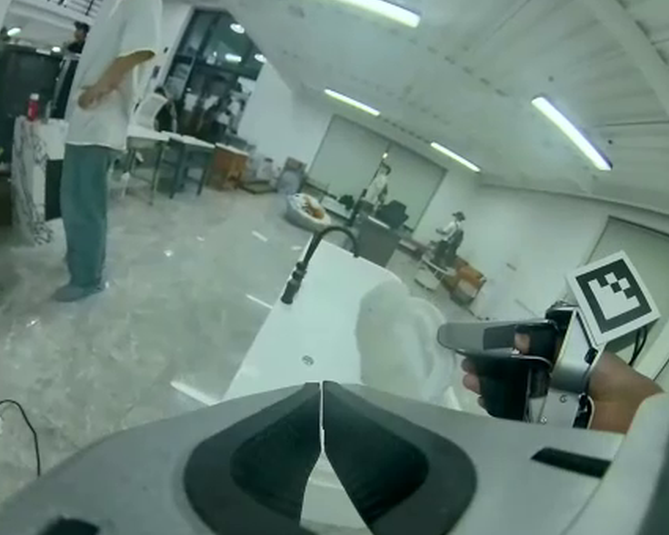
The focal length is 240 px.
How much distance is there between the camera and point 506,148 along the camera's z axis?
3569 mm

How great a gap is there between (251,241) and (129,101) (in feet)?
6.246

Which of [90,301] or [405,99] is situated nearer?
[90,301]

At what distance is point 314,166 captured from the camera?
5216 millimetres

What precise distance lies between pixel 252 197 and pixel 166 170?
1.780 meters

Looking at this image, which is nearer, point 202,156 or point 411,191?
point 202,156

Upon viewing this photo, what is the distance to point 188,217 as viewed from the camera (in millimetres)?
2350

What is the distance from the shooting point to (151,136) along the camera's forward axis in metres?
1.821

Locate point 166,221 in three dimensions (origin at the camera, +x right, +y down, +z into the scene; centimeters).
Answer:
(-170.6, -48.1, 206.7)

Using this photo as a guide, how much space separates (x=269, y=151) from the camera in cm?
511.6

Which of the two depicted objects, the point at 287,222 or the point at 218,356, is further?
the point at 287,222

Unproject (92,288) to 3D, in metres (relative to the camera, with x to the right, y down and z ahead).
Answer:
(-1.358, 0.121, 0.959)

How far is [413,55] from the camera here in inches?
95.78

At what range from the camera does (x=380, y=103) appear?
4357mm

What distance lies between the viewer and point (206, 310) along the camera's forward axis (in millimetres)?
1359

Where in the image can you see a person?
[107,115]

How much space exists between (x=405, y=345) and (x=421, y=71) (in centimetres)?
390.8

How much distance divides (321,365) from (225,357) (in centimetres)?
75.0
